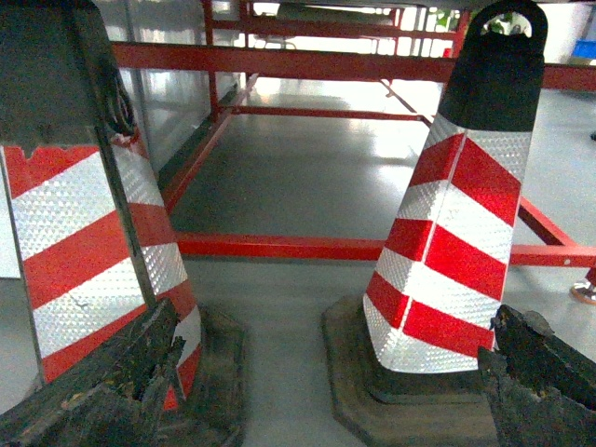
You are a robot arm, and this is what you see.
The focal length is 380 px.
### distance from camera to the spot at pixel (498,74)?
0.46 m

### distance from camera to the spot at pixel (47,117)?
0.38 m

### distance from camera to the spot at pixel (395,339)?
0.63 m

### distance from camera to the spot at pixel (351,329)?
0.83 m

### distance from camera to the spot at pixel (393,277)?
0.64 m

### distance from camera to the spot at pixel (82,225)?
0.42 m

